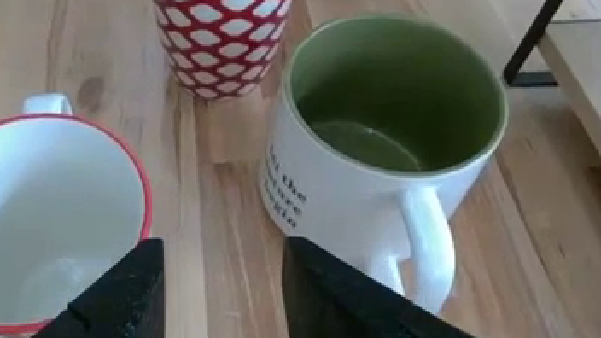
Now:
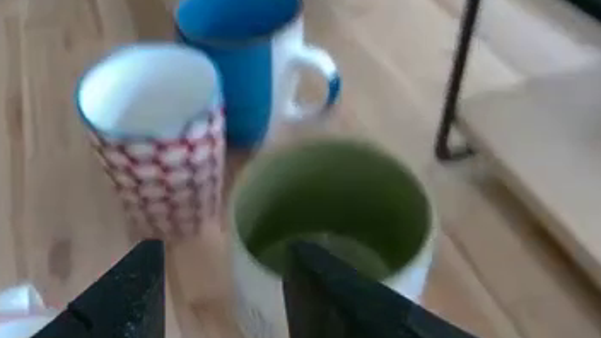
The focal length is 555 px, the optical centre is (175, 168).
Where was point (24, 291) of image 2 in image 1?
[58, 98]
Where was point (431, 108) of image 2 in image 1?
[516, 25]
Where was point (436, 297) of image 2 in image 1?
[468, 218]
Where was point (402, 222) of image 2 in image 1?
[462, 124]
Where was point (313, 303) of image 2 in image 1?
on the gripper
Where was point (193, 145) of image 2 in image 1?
out of view
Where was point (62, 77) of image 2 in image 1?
out of view
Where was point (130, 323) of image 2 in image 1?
on the gripper
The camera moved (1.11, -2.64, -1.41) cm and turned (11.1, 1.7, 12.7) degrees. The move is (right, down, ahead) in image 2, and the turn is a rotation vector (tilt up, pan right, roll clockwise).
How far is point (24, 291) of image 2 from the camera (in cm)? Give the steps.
Same point in image 1: (58, 98)
Lens distortion: small
Without the rotation = (58, 98) rotated by (-11.1, -1.7, -12.7) degrees = (40, 234)
Disparity in y = 234 - 291 = -57 px
Pixels from centre = 234 - 168 = 66 px
Depth = (focal length * move down - pixels from centre * move ahead) / disparity = (555 * (-2.64) - 66 * (-1.41)) / (-57) = (-1465.2 - (-93.06)) / (-57) = -1372.14 / (-57) = 24.1 cm
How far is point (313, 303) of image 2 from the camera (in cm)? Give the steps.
Same point in image 1: it moves with the camera, so can't triangulate
Estimated depth: about 8.6 cm
